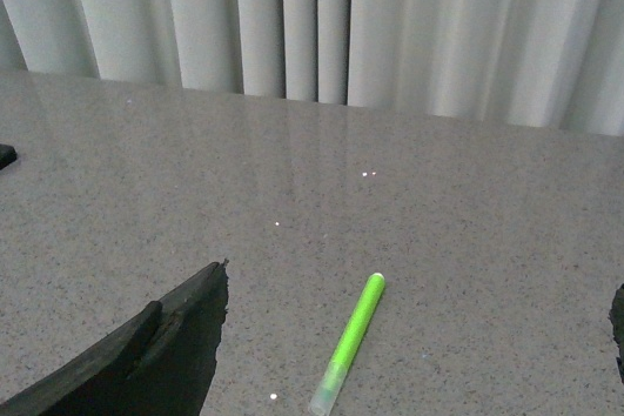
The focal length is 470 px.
(1) Compared with the jaws, is the green marker at 327,390 on the left or the right?
Solution: left
(2) Compute the distance along the gripper's forward axis from the finger tips to the green marker at 327,390. (Unit: metres)
Solution: 0.131
